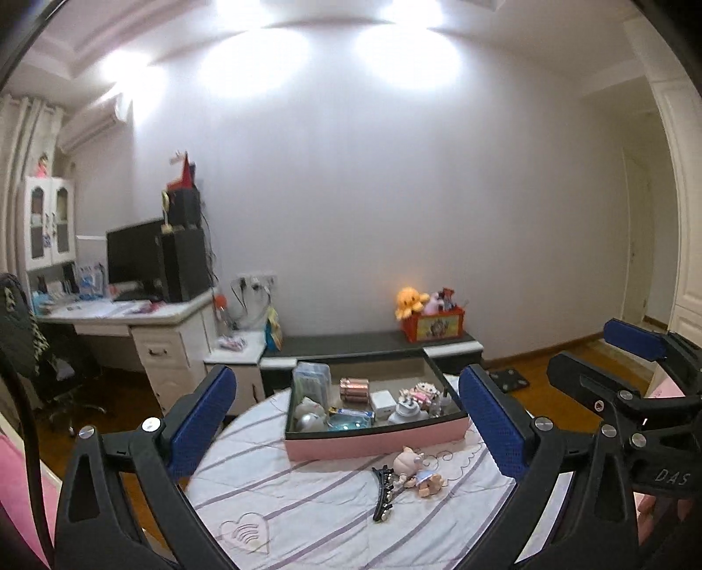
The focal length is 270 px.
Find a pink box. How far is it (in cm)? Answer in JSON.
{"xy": [373, 443], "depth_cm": 33.3}
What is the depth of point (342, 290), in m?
1.53
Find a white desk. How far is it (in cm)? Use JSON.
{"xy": [166, 333], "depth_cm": 97.1}
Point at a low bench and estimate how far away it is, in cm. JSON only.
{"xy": [373, 342], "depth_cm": 144.1}
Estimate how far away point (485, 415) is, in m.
0.08
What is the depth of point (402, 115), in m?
1.34
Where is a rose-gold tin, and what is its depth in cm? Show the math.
Pixel: (354, 389)
Edges: (339, 391), (369, 391)
Apparent size = 369 - 339 = 30 px
Real size ≈ 5.2 cm
Distance from the camera = focal length × real size / apparent size = 270 × 5.2 / 30 = 46.8 cm
